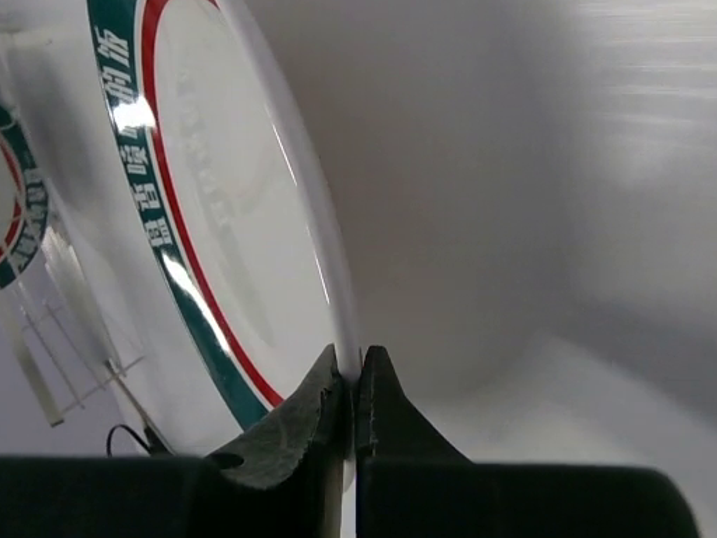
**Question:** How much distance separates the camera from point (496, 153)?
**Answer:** Maybe 5.0 inches.

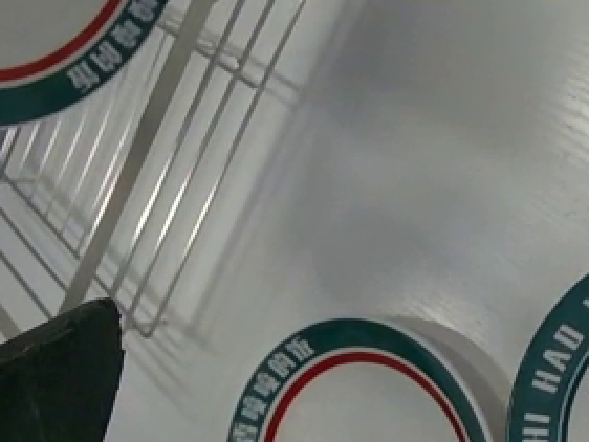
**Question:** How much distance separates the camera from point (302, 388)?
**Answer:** Maybe 20.1 inches.

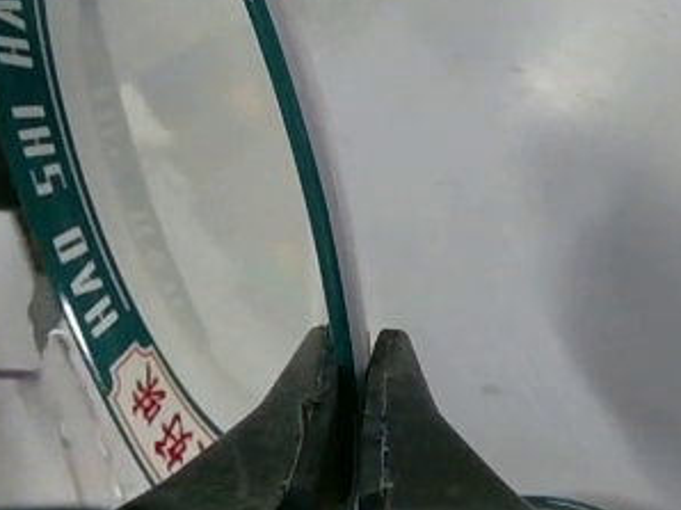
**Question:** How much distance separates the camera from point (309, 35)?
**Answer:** Maybe 18.8 inches.

